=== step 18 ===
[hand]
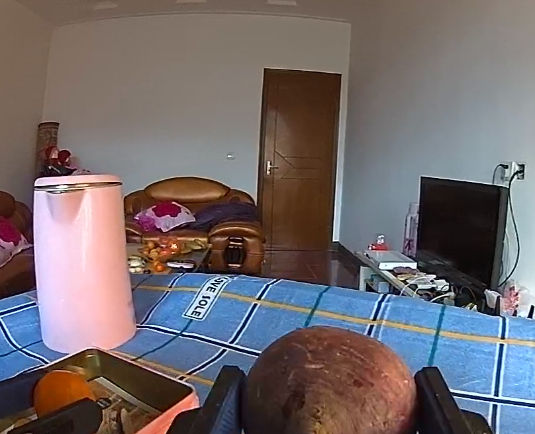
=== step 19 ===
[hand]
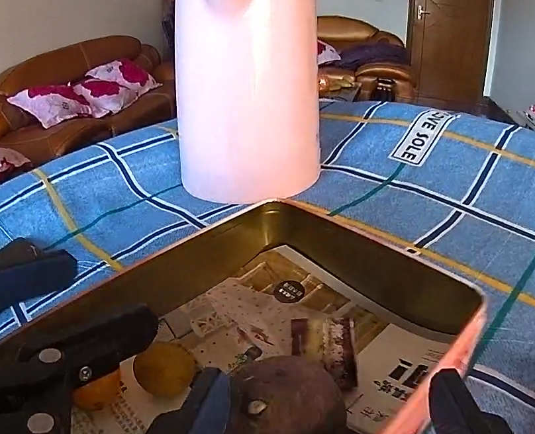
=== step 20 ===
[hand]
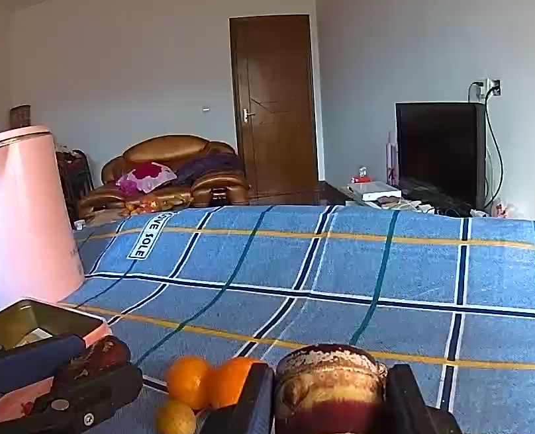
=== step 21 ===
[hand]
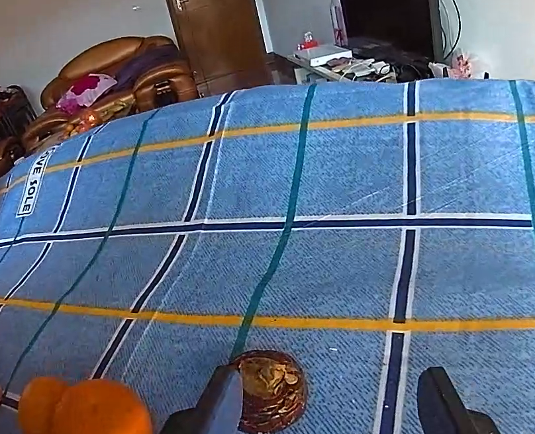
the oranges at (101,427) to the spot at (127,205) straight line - 0.22 m
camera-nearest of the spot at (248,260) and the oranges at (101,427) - the oranges at (101,427)
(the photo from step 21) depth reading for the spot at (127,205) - 0.33 m
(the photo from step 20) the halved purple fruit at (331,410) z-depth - 0.09 m
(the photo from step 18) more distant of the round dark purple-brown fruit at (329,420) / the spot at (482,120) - the spot at (482,120)
